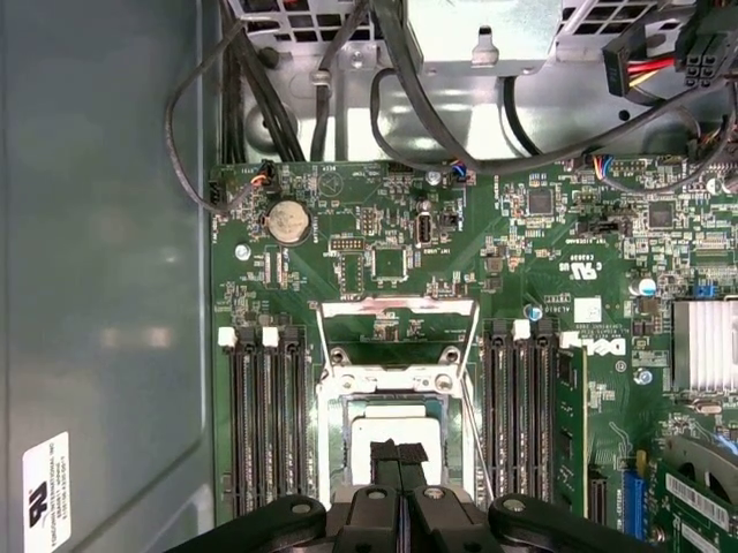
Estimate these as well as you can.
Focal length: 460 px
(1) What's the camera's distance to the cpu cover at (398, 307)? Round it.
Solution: Around 22 centimeters
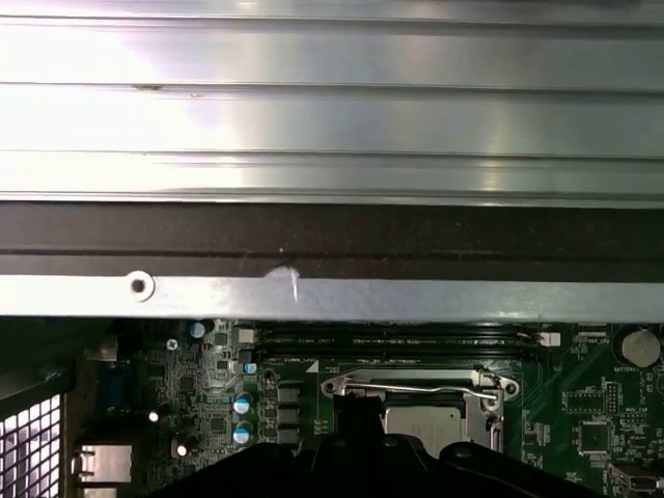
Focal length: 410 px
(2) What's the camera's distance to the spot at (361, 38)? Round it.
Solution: Around 24 centimeters
